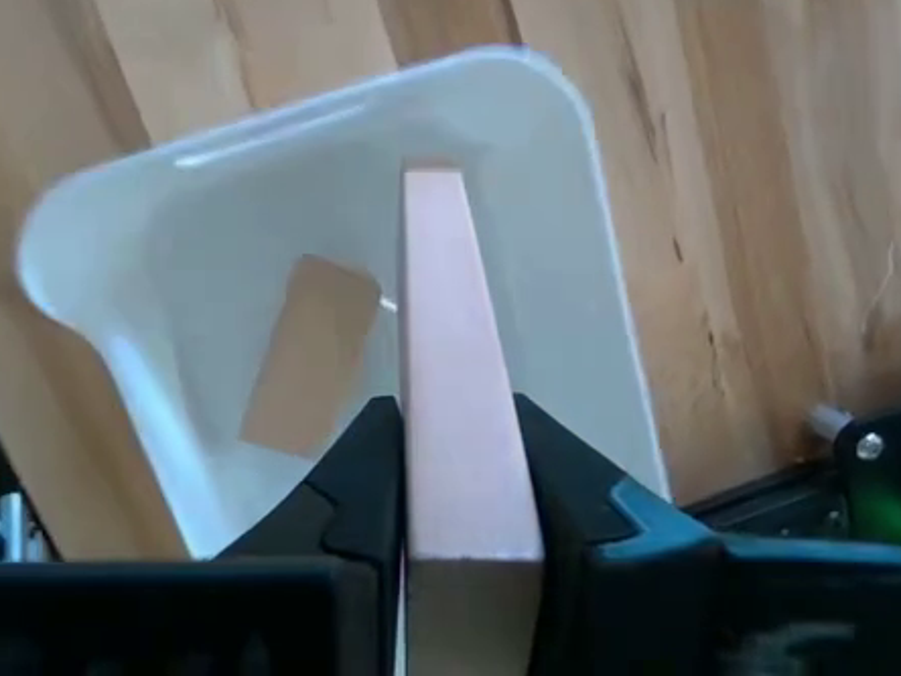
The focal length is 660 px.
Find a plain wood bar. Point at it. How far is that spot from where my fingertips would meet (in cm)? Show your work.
Where the fingertips would meet: at (442, 424), depth ≈ 10.9 cm
Plain wood bar: at (441, 352), depth ≈ 9.7 cm
Ahead = object depth − fingertip depth = 9.7 − 10.9 = -1.2 cm
Right of the fingertips ≈ -0.1 cm
Down from the fingertips ≈ -1.3 cm
Straight-line distance = √(ahead² + right² + down²) = √((-1.2)² + (-0.1)² + (-1.3)²) = 1.8 cm
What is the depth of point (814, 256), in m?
0.26
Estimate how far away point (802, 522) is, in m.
0.26
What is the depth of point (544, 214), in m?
0.24
